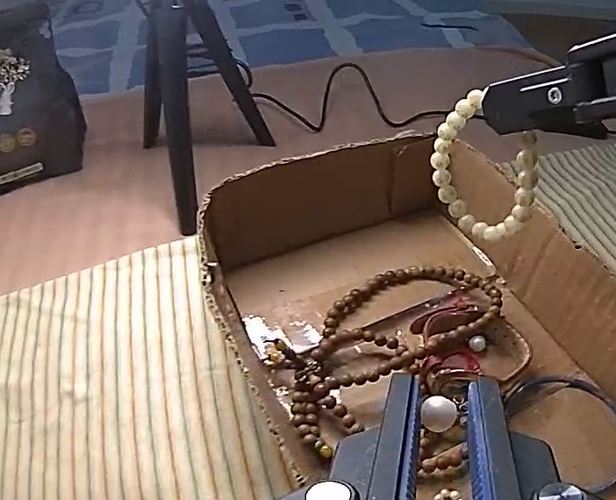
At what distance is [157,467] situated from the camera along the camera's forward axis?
0.24 meters

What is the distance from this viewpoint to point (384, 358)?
277mm

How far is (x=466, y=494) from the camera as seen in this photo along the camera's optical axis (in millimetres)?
216

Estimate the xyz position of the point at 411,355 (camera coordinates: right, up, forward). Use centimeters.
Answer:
(5.0, -5.2, 26.0)

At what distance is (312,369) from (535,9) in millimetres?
1866

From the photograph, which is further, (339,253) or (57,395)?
(339,253)

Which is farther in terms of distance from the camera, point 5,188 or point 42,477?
point 5,188

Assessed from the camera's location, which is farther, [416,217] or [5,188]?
[5,188]

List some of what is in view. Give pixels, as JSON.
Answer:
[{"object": "pearl", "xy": [436, 412]}]

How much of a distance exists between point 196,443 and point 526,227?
0.699ft

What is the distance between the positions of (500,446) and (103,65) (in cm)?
67.4

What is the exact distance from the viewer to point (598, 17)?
1709 millimetres

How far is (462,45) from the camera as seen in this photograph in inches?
24.99

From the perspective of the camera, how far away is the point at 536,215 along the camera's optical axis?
278 mm

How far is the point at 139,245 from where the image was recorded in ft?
1.21

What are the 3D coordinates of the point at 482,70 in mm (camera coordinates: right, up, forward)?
(186, 201, 554)

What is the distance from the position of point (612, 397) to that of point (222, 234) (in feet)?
0.77

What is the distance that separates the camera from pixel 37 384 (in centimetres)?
28.0
